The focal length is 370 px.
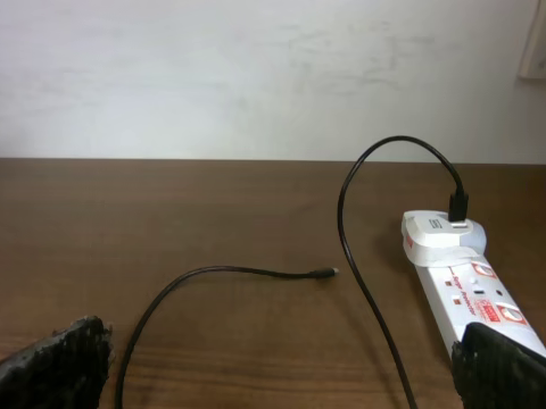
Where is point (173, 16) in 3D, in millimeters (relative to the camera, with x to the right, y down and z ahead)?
(-142, -270, 531)

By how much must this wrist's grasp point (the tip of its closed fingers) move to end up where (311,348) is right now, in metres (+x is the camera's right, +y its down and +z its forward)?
(0.028, 0.080, 0.199)

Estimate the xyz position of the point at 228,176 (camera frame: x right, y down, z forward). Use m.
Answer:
(-0.069, -0.043, 0.578)

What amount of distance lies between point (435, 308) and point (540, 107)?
1.427ft

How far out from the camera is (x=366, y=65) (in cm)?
54.3

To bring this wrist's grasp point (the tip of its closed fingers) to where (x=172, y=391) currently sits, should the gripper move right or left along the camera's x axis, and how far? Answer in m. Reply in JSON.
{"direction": "left", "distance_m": 0.075}

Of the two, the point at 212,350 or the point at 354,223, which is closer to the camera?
the point at 212,350

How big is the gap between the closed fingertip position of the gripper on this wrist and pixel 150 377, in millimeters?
224

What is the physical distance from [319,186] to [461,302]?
0.914 feet

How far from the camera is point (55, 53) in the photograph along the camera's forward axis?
56.8cm

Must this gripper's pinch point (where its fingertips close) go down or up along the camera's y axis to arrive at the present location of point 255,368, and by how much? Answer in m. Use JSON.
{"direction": "down", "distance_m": 0.090}

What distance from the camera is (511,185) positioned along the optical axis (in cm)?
53.2

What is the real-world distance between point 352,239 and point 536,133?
39.3cm

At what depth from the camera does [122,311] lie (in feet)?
1.10

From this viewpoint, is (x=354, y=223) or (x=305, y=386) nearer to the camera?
(x=305, y=386)

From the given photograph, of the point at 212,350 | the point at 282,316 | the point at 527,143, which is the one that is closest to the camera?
the point at 212,350

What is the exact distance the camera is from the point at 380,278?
0.36 metres

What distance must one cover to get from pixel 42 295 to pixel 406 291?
0.34 m

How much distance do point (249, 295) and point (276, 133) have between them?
329 millimetres

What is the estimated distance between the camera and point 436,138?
588 millimetres

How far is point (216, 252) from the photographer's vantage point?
0.41 metres

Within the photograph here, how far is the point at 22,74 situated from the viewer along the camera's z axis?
0.59 m

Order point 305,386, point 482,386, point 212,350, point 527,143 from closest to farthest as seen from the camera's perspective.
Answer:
point 482,386
point 305,386
point 212,350
point 527,143

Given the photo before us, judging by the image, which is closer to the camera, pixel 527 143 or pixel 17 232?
pixel 17 232

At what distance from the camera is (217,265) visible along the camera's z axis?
0.39 m

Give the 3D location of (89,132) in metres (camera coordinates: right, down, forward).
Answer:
(-0.307, -0.121, 0.626)

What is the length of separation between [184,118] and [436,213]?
419mm
